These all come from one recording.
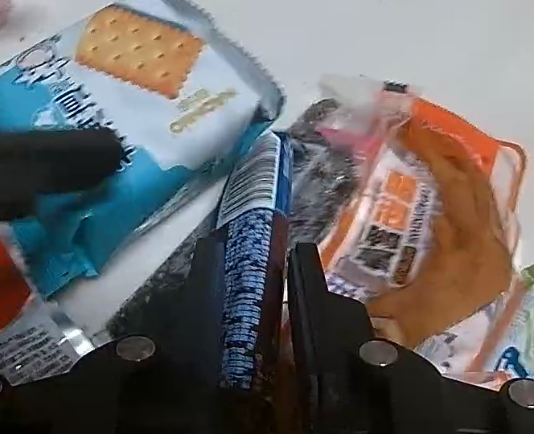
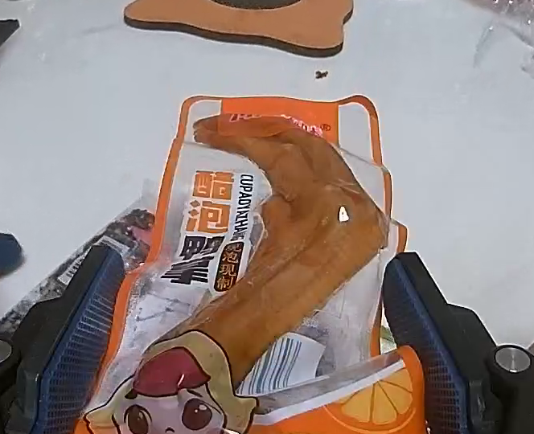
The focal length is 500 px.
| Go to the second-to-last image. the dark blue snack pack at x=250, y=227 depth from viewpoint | 13.1 centimetres |
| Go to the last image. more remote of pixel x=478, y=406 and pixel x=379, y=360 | Pixel x=379, y=360 |
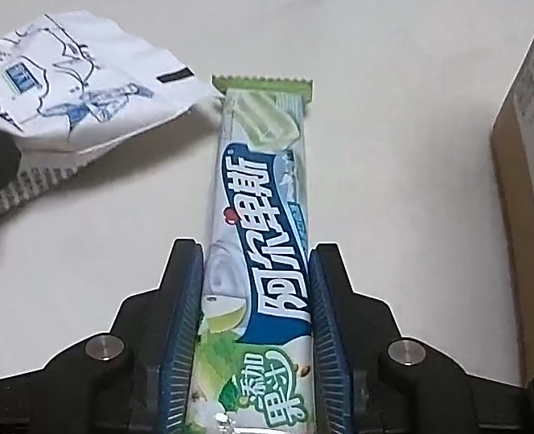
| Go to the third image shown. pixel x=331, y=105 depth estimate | 19.3 centimetres |
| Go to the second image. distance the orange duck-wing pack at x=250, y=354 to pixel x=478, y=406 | 4.7 centimetres |
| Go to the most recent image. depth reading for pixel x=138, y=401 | 7.6 centimetres |
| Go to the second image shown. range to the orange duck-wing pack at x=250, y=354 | 10.1 centimetres |
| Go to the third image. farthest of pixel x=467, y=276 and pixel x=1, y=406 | Pixel x=467, y=276 |
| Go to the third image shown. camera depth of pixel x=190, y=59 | 20.4 centimetres |
